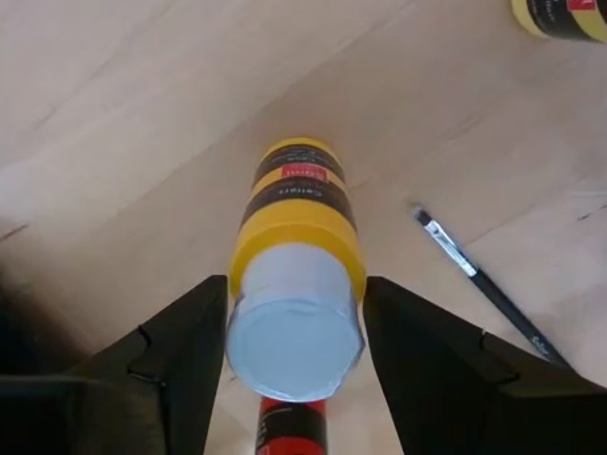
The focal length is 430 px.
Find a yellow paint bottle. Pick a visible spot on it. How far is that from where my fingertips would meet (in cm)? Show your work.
Where the fingertips would meet: at (295, 294), depth ~ 11.0 cm
Yellow paint bottle: at (296, 267), depth ~ 9.2 cm
Forward = object depth - fingertip depth = 9.2 - 11.0 = -1.8 cm
Right of the fingertips ~ -0.1 cm
Down from the fingertips ~ -0.9 cm
Distance = sqrt(forward**2 + right**2 + down**2) = sqrt((-1.8)**2 + (-0.1)**2 + (-0.9)**2) = 2.0 cm
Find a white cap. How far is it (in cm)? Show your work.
Location: (294, 335)
Edge pixels: (279, 398), (319, 248)
Span in pixels = sqrt((319 - 279)**2 + (398 - 248)**2) = 155 px
Real span ~ 3.3 cm
Depth = focal length * real span / span in pixels = 430 * 3.3 / 155 = 9.2 cm
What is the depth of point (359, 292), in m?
0.102
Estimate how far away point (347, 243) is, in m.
0.104
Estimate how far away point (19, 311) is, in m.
0.217
